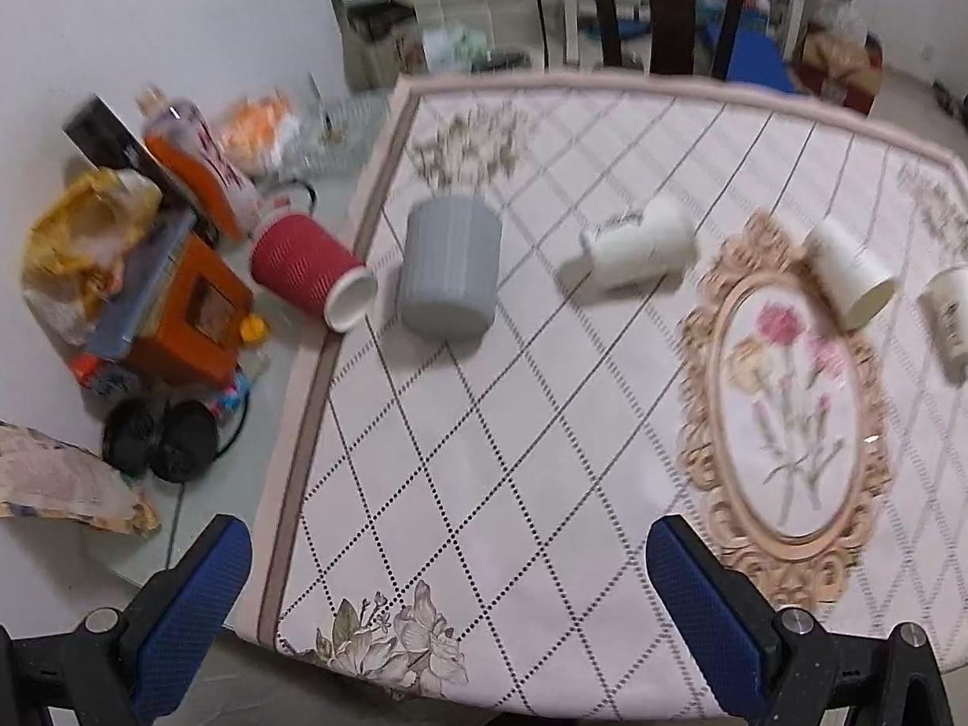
Is the red ribbed paper cup seen at [300, 260] narrow enough for a 4 cm grip? Return a boolean.
Answer:
false
Is the grey cup seen at [448, 282] narrow enough for the fingers, given they open to 3 cm? Return a boolean.
Answer:
false
Which way along the image's horizontal axis does the red ribbed paper cup seen at [300, 260] need to go to meet the grey cup seen at [448, 282]? Reply with left or right.
Answer:
right
